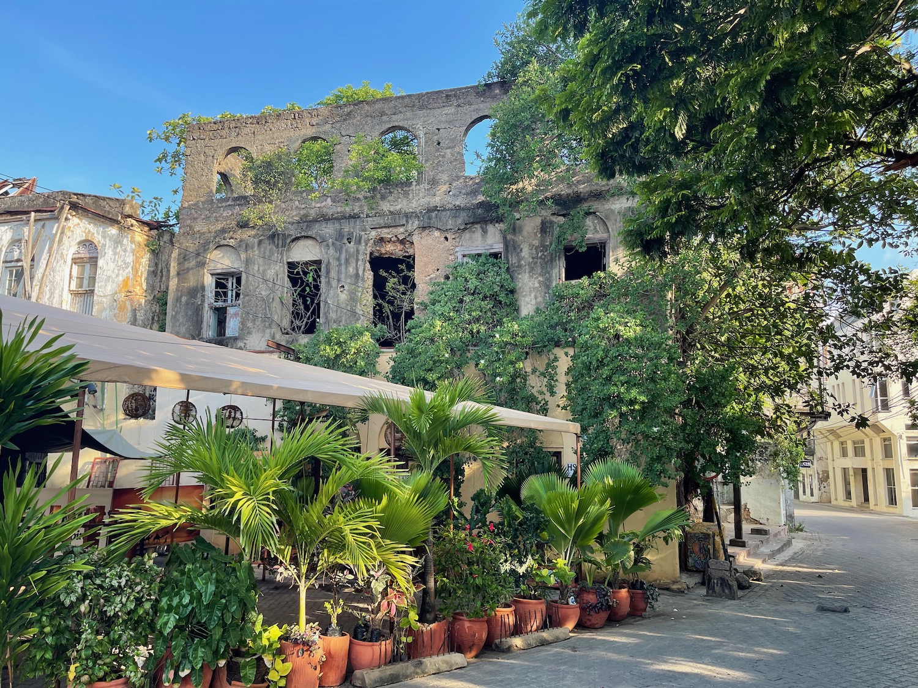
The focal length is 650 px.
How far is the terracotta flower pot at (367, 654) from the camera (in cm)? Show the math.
Edge pixels: (348, 654), (392, 654)
Real size ≈ 36.6 cm
Size in pixels = 392 - 348 = 44 px
Depth = focal length × real size / size in pixels = 650 × 36.6 / 44 = 540.7 cm
